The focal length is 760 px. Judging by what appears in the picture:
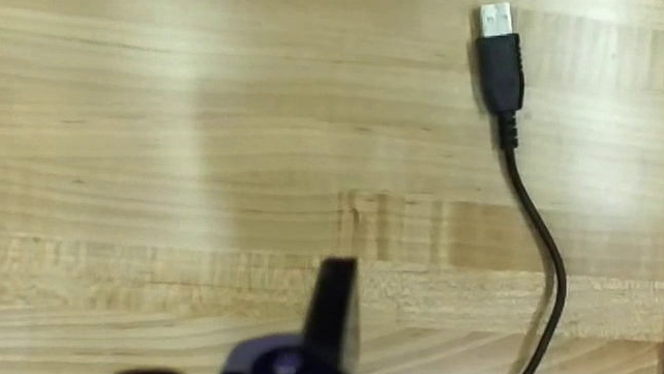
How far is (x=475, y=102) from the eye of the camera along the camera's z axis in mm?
297

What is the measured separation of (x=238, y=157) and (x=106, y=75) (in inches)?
2.15

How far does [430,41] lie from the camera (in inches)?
11.59

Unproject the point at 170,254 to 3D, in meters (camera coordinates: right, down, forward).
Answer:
(-0.060, 0.025, 0.294)

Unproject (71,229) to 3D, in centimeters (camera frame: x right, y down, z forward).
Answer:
(-9.3, 1.6, 29.1)

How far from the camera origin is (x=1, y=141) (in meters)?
0.29

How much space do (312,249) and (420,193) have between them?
0.05 metres

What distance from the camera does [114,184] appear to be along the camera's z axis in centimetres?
29.0

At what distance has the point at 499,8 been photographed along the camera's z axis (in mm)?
291

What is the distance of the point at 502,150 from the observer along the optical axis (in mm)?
300

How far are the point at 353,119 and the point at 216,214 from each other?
0.06 meters

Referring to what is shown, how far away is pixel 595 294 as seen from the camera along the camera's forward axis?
0.31m

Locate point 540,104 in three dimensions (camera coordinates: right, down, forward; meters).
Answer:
(0.084, -0.034, 0.299)

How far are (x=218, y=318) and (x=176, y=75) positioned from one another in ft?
0.30

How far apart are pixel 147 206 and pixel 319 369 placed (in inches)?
7.51

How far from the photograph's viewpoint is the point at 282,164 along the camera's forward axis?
0.29 m

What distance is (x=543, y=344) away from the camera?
300 mm

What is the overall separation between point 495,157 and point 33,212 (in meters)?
0.17
